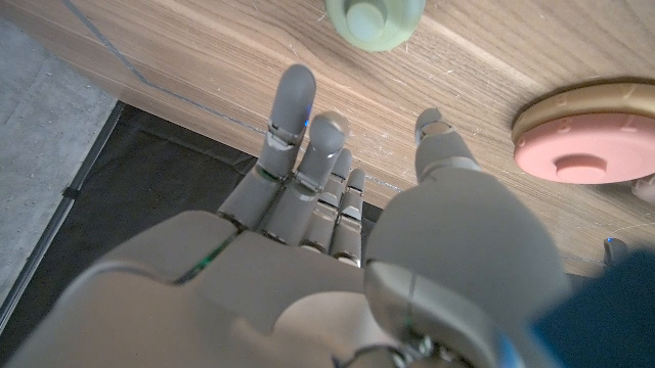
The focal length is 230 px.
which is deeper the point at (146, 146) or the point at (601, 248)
the point at (146, 146)
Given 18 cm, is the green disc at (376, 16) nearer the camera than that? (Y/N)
Y
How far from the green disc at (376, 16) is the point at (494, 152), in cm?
21.6 cm
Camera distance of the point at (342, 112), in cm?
30.0 cm
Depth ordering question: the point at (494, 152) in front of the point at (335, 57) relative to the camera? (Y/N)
N
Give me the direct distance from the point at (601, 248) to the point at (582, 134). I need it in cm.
46.8 cm
